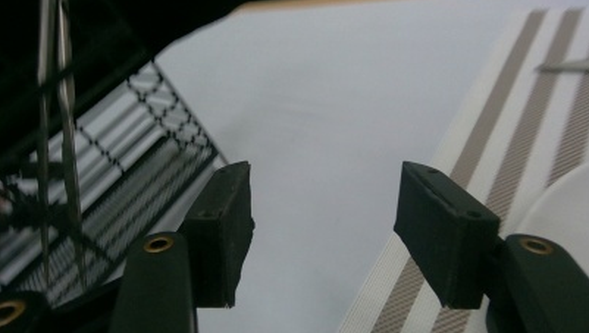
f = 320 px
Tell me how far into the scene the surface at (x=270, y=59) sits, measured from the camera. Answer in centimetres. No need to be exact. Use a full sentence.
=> The surface at (x=270, y=59) lies at roughly 38 centimetres from the camera.
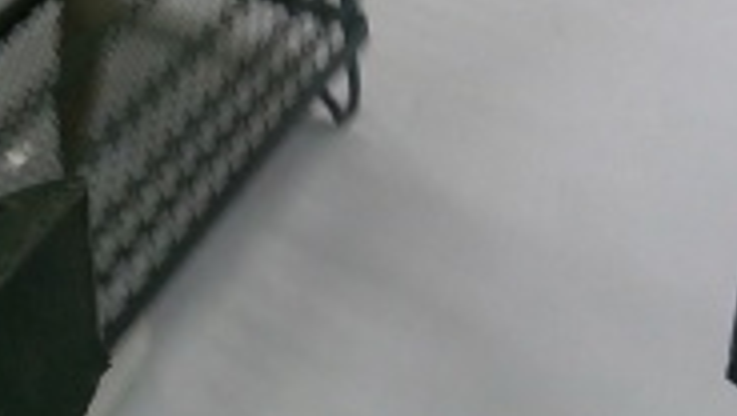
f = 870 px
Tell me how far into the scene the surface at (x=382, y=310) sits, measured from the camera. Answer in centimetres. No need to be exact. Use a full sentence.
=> The surface at (x=382, y=310) lies at roughly 18 centimetres from the camera.
